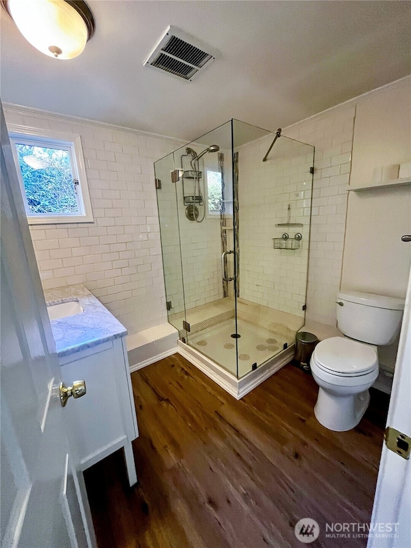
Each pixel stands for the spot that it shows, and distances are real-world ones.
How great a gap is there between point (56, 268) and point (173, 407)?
1.56m

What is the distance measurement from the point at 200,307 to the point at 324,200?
1.86m

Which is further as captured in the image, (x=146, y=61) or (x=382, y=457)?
(x=146, y=61)

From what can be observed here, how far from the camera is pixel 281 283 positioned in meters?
2.66

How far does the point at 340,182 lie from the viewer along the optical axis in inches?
77.8

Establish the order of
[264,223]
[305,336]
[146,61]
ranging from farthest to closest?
[264,223], [305,336], [146,61]

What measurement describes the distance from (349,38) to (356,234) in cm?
130

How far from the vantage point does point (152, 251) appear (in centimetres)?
249

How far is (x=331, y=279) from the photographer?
7.09 feet

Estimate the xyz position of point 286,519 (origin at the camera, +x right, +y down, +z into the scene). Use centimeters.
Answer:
(40, 123, 107)

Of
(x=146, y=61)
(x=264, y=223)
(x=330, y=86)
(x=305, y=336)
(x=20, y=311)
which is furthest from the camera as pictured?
(x=264, y=223)

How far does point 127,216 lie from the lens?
88.7 inches

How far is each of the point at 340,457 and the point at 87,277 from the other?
2391mm

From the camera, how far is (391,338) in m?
1.60

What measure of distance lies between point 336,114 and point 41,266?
9.46ft

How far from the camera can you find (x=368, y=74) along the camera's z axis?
148 cm

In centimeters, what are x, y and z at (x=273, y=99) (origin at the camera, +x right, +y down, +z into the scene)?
(56, -142, 175)

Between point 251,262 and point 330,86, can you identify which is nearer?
point 330,86

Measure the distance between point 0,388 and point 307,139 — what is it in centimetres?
273

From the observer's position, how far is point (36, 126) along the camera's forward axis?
1.71m

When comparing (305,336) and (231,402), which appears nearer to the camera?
(231,402)

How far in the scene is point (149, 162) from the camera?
2.31 meters

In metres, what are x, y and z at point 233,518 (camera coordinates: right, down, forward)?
(0.14, 1.23, 1.08)
